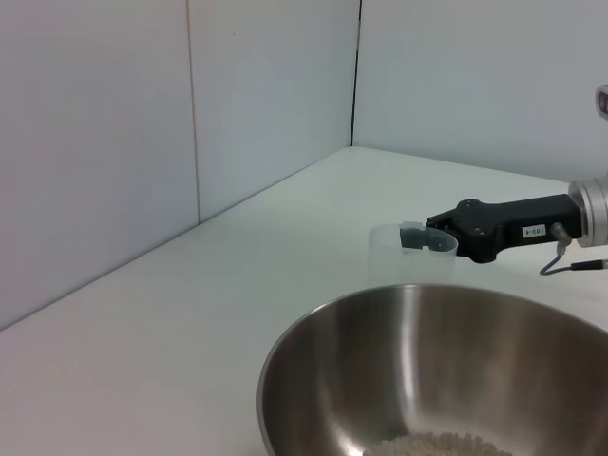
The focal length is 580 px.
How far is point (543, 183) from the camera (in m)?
0.828
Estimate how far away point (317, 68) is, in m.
0.833
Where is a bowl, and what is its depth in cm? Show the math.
Pixel: (387, 363)
Edges: (432, 285), (432, 431)
Size in the image = 431 - 285 = 146 px
Actual size ≈ 9.7 cm
Depth = focal length * actual size / size in the image = 580 * 9.7 / 146 = 38.5 cm
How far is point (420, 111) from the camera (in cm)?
91.7
